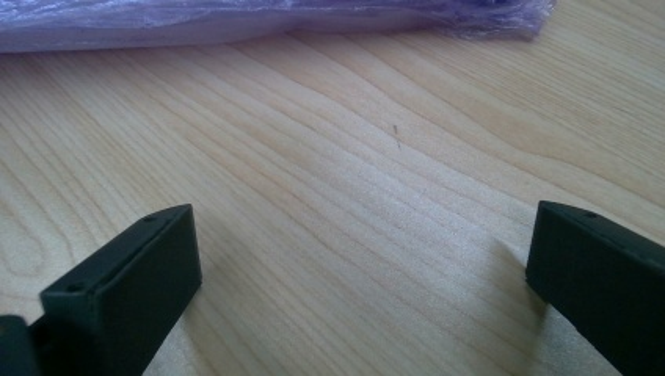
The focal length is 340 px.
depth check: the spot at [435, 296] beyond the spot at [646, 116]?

no

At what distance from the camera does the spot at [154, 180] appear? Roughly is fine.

approx. 11 centimetres

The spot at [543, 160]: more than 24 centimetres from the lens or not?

no

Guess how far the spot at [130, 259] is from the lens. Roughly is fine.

approx. 6 centimetres

